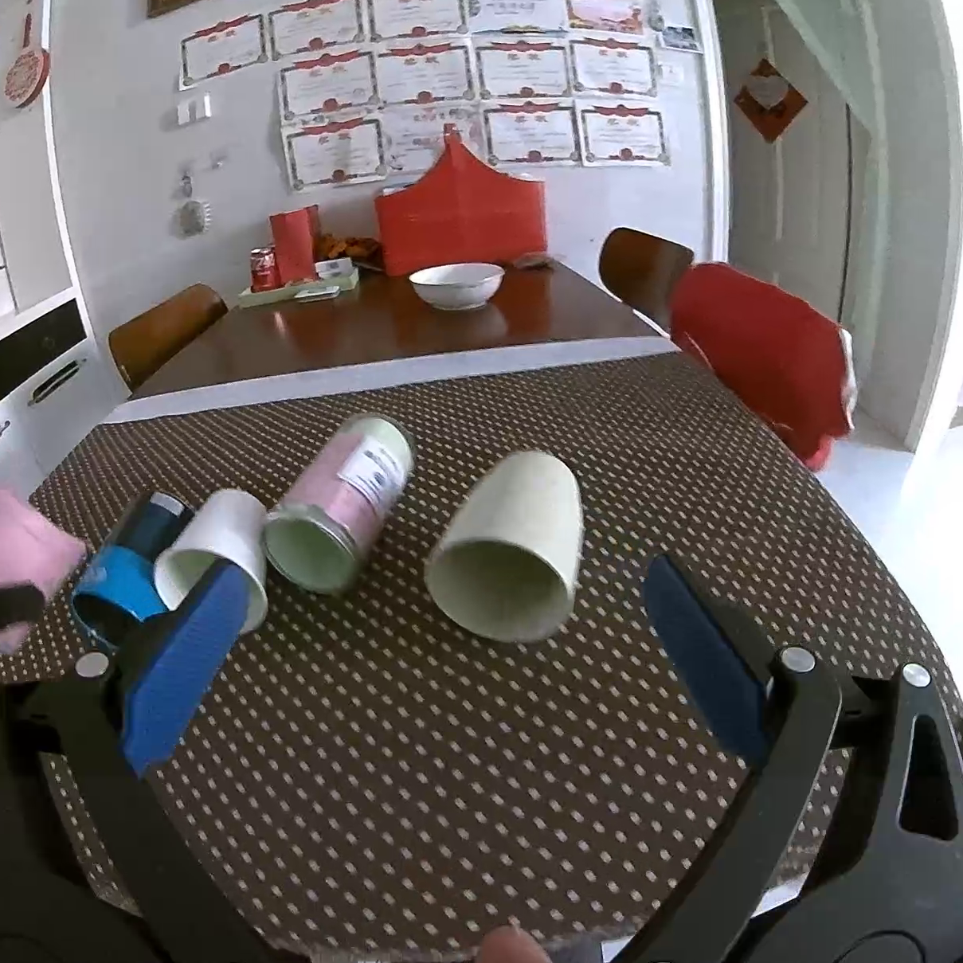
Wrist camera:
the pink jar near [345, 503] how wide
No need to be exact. 6 cm
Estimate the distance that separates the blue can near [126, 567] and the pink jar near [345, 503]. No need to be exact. 15 cm
